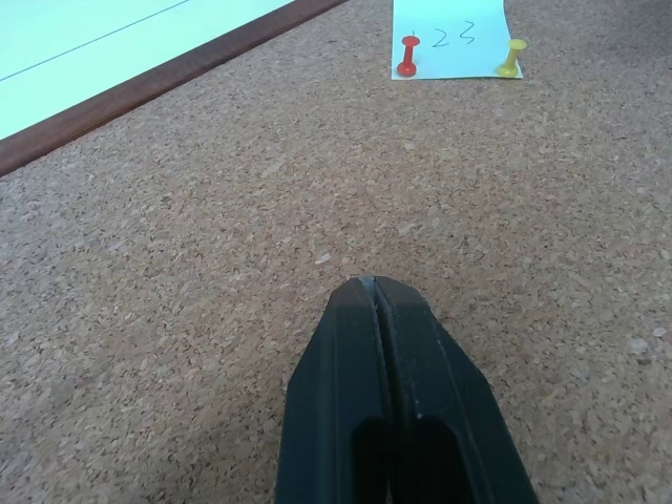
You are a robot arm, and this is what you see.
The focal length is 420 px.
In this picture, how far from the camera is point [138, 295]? 11 cm.
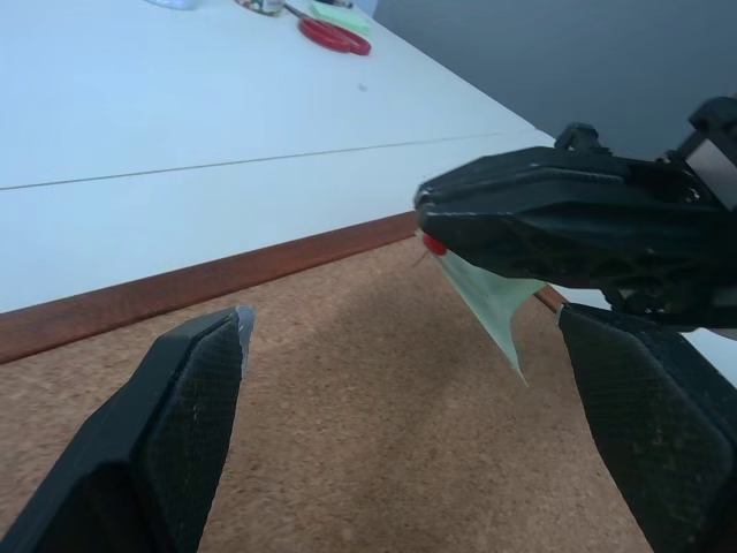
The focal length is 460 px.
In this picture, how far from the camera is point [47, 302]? 15 cm.
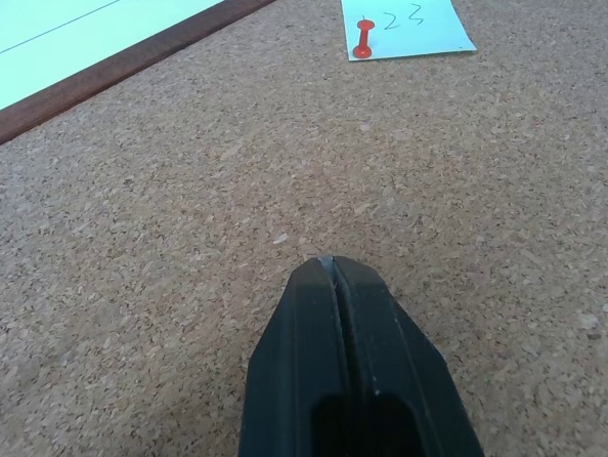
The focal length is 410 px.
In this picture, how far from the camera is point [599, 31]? 17 cm.
